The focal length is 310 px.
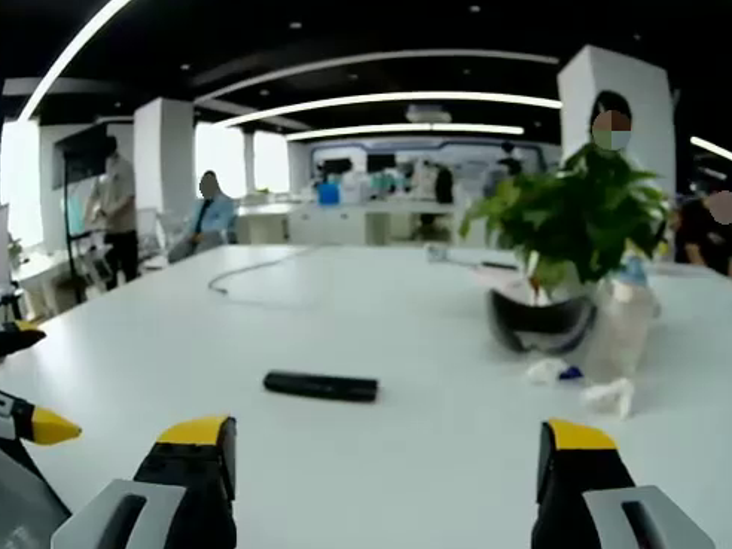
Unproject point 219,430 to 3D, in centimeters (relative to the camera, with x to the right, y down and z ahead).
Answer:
(-5.1, 5.3, 9.0)

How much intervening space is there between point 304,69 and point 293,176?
2.262 meters

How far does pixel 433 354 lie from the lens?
448 mm

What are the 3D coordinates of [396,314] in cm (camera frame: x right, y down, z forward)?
(5.8, 7.7, 59.5)

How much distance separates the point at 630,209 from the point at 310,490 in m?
0.520

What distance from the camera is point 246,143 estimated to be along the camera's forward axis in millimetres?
5151

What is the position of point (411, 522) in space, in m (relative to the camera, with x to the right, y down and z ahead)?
(0.033, 0.199, 0.192)

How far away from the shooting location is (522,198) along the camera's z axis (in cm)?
46.7

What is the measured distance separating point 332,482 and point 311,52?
3970 mm

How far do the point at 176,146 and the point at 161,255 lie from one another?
1.752m

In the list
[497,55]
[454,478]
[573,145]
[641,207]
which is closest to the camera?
[454,478]

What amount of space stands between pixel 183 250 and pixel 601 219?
2.830 m

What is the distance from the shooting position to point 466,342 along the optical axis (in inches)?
18.65

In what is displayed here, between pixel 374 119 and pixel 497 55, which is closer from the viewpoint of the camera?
pixel 497 55

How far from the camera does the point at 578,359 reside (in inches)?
14.58

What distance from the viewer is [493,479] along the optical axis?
22.3cm

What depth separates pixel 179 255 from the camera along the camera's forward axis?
7.953 feet

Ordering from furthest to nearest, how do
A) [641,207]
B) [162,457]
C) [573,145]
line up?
[573,145], [641,207], [162,457]

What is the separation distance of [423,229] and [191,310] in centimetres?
386.7

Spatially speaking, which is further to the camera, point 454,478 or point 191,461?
point 454,478

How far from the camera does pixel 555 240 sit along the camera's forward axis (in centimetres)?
41.5

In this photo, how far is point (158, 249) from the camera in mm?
2965

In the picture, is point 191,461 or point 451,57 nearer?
point 191,461
